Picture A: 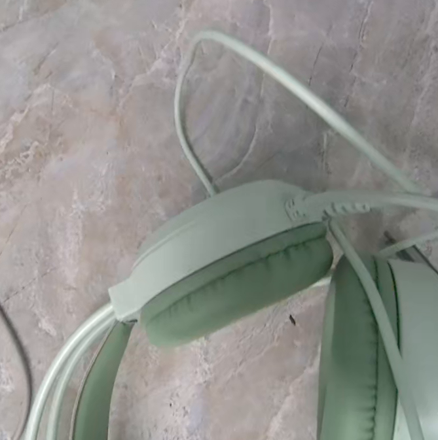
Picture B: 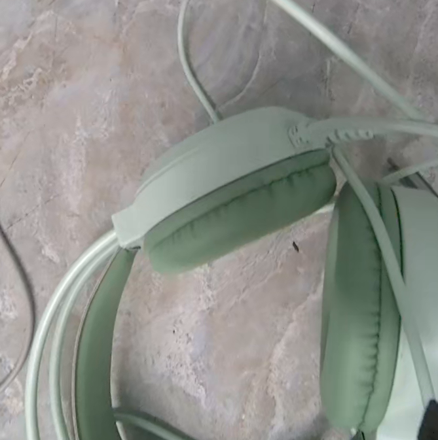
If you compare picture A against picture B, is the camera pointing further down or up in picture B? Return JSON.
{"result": "down"}

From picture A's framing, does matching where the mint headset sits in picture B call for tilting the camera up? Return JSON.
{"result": "no"}

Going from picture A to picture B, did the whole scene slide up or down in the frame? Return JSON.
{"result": "up"}

